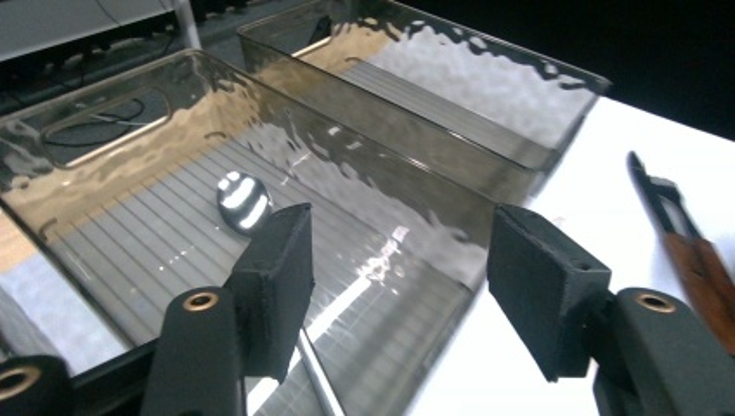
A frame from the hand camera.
The wooden-handled knife at (685, 248) to the metal spoon at (241, 201), how far in millimetres?
Answer:
319 mm
The spot at pixel (597, 221) to the spot at pixel (687, 233), how far in millimetres?
Answer:
63 mm
The spot at pixel (153, 217) to the spot at pixel (403, 146), how far in millimetres?
Answer:
181 mm
The spot at pixel (387, 75) to the spot at pixel (286, 35), how far in millimetres?
Answer:
118 mm
the metal spoon at (241, 201) vs the spot at pixel (286, 35), which is further away
Answer:
The spot at pixel (286, 35)
Compare the wooden-handled knife at (685, 248) with the spot at pixel (387, 75): which one is closer to the camera?
Answer:
The wooden-handled knife at (685, 248)
How far away from the viewer does the spot at pixel (91, 73) sit in millimetres?
Answer:
1530 mm
